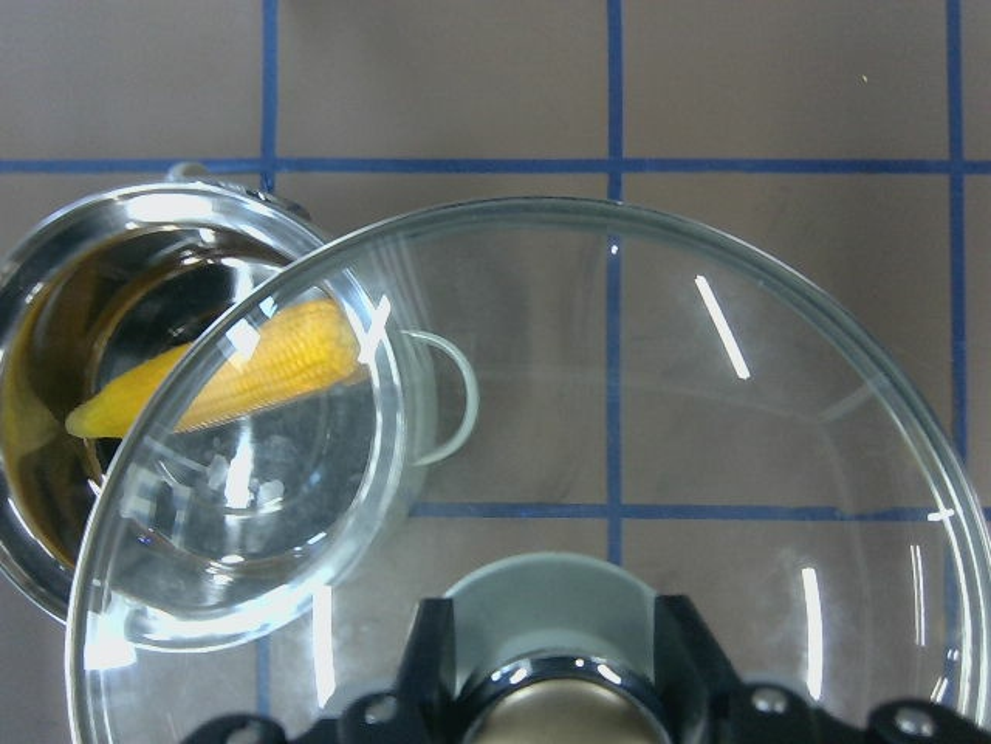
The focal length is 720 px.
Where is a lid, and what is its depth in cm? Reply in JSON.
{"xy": [590, 378], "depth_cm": 47.9}
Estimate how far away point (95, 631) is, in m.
0.185
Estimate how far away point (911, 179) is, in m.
0.493
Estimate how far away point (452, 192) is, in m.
0.497
